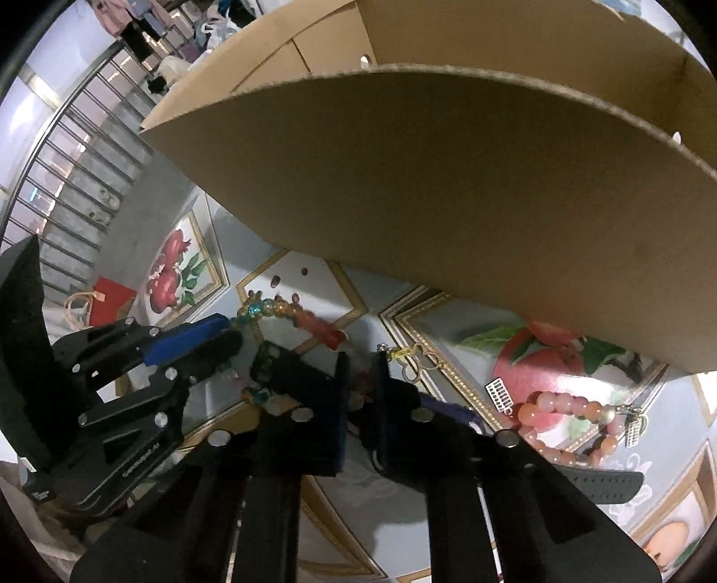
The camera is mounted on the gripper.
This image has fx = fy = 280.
> Camera-to-point (567, 371) range?
around 3.8in
> Could you check which is nearer to the camera, point (310, 297) or point (438, 240)?
point (438, 240)
> Is the distance from the camera to point (340, 483) smaller than the distance from the camera to point (435, 500)?
no
> Tell me how far into the scene point (550, 430) sits, measured from the camera.
around 3.6in
> does point (184, 363) sit further than 7in away from the lens
no
> In three-dimensional space, how far apart are point (550, 430) and point (184, 363)?
around 6.7in
> If you stretched a string from point (438, 240) straight to point (310, 297), how long would it be?
around 3.2in
